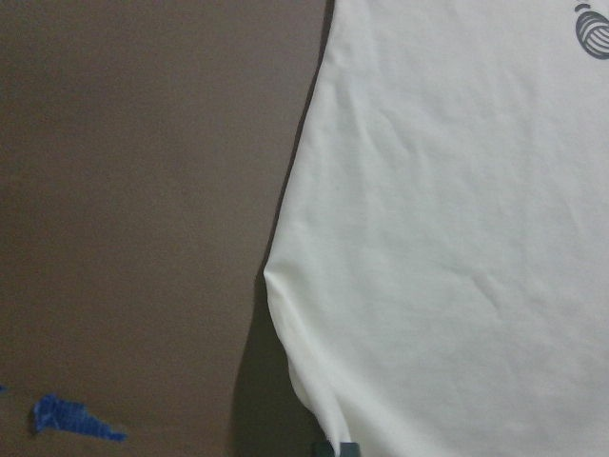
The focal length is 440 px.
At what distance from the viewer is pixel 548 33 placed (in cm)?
25.0

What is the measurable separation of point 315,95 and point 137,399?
150 mm

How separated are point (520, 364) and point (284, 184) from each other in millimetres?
139

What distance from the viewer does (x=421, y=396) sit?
7.65 inches

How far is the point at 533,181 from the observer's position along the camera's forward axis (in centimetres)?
23.0

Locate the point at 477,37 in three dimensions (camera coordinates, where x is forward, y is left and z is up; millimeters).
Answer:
(238, -93, 104)

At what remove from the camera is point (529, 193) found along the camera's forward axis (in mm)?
228

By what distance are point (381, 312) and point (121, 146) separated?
132mm

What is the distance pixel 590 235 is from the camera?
23.2 cm

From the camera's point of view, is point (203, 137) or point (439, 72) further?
point (439, 72)

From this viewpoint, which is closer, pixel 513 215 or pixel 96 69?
pixel 96 69

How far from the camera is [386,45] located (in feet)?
0.730

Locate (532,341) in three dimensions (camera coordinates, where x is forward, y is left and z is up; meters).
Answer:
(0.213, -0.109, -0.053)

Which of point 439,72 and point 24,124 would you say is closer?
point 24,124

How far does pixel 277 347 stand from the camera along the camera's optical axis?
0.184 m

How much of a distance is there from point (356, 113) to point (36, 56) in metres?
0.139

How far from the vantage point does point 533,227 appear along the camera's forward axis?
0.225 m

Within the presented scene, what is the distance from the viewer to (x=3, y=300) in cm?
16.3

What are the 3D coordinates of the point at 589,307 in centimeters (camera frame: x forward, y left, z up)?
(22.4, -14.4, -3.9)

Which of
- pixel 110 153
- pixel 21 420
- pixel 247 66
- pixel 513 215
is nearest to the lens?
pixel 21 420

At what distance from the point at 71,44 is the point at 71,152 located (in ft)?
0.157

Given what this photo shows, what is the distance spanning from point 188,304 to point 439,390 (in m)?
0.116

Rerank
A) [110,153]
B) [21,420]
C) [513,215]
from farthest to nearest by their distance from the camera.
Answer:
[513,215] → [110,153] → [21,420]
